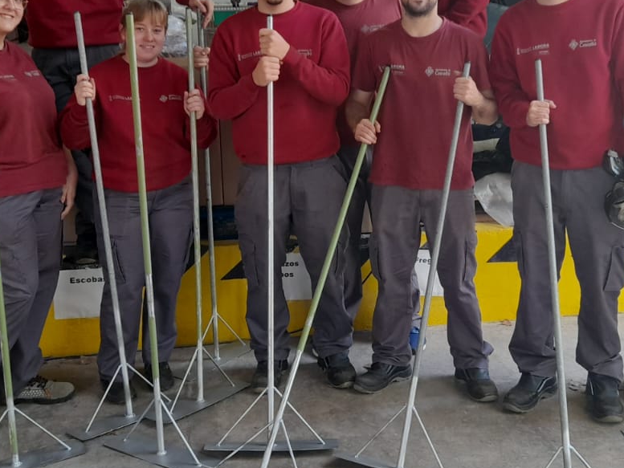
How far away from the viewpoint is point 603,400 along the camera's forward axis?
9.69 feet

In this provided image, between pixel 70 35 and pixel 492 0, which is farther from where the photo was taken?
pixel 492 0

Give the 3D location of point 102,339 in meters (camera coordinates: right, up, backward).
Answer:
(-0.77, -0.38, -3.15)

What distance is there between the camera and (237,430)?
2967mm

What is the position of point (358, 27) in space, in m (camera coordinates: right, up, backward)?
(0.18, 0.78, -3.12)

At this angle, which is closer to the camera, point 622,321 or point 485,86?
point 485,86

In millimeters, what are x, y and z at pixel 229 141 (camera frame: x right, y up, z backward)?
(-378, 426, -3826)

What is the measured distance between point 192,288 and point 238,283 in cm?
20

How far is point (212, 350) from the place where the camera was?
3639mm

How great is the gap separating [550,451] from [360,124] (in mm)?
1252

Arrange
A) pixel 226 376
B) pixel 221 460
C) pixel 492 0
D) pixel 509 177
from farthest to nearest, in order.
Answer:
pixel 492 0 > pixel 509 177 > pixel 226 376 > pixel 221 460

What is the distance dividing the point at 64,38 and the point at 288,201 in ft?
3.62

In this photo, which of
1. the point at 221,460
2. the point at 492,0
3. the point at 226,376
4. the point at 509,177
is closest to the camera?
the point at 221,460

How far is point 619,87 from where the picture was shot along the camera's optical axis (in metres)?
2.71

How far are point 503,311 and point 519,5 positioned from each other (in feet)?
5.31

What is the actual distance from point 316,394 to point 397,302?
0.47 metres

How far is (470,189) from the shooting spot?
9.78ft

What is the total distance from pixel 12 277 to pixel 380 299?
131cm

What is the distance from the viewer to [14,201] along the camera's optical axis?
2.79 m

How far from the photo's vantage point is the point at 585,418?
2.98m

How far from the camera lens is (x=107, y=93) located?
9.55 ft

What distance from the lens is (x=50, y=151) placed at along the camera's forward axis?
2.89m

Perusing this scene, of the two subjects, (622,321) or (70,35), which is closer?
(70,35)
